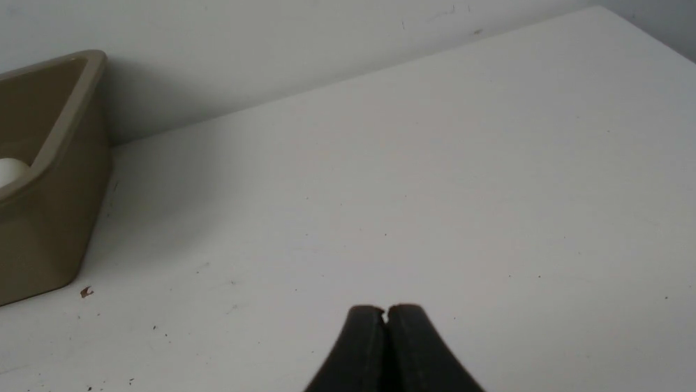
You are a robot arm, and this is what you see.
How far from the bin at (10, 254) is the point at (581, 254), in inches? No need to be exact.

About 13 inches.

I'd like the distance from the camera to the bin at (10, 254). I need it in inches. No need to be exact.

About 16 inches.

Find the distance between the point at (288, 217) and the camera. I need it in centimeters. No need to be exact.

About 43 centimeters.

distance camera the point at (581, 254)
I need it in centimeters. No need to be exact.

About 34 centimeters.

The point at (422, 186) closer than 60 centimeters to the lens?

Yes.

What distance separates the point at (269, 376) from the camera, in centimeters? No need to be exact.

About 33 centimeters.

